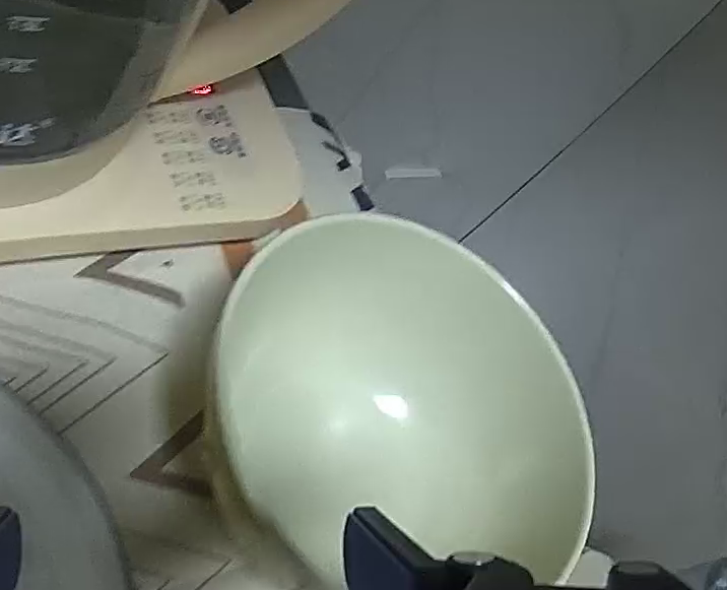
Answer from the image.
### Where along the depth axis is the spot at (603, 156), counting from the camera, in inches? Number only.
35.0

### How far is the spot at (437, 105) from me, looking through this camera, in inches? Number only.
27.4

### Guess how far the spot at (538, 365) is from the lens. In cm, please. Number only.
28.9

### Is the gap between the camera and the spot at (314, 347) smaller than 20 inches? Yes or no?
Yes

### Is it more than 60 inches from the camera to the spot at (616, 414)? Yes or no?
No

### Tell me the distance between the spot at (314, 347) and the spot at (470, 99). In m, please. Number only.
0.492

